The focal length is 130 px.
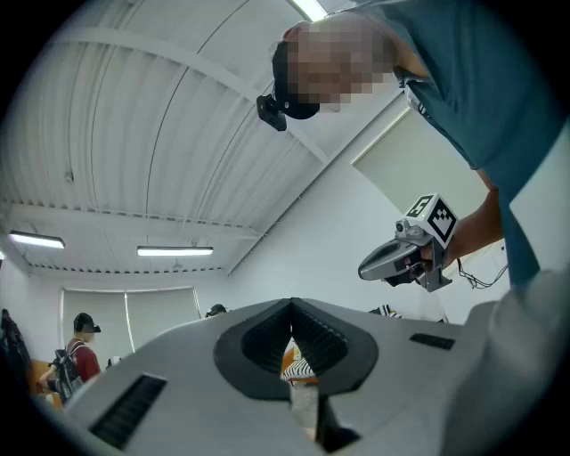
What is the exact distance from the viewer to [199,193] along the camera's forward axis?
1.549 m

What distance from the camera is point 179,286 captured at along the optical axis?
2559 millimetres

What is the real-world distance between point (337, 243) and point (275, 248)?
47.45 inches

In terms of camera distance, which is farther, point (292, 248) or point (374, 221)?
point (292, 248)

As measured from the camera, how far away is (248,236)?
2472mm

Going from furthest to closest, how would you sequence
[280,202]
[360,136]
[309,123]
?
[280,202], [360,136], [309,123]

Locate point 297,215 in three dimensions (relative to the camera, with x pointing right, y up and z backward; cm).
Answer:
(15.3, 25.3, -226.5)

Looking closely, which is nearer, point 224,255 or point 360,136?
point 360,136

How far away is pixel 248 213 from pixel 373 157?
2.188m

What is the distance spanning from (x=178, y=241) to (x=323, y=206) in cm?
225.3

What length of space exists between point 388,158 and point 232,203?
2.343m

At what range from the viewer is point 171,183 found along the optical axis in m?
1.226

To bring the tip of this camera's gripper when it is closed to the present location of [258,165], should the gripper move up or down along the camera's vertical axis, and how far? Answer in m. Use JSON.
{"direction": "up", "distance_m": 0.909}

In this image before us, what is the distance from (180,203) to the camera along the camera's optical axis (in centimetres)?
149.9

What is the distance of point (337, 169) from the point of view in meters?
1.832

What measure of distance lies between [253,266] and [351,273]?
211.8cm

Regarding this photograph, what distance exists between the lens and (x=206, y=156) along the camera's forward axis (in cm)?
120.1

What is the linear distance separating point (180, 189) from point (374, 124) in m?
2.773

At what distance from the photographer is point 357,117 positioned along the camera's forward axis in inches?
56.00

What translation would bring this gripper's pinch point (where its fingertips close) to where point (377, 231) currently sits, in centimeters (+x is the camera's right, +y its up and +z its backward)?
(109.7, 5.0, -137.9)

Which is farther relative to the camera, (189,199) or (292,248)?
(292,248)

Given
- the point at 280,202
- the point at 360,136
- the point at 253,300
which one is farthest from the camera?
the point at 253,300

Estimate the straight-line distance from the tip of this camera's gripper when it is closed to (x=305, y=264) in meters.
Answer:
2.094

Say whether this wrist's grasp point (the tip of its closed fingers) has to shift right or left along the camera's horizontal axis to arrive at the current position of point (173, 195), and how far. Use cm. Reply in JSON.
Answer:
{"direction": "left", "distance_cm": 144.3}

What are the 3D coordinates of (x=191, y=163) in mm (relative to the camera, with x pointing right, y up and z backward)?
(-1047, 730, -1174)

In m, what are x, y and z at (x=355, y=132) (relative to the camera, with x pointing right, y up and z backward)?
(0.941, 1.374, -1.502)

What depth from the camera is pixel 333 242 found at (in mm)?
1852
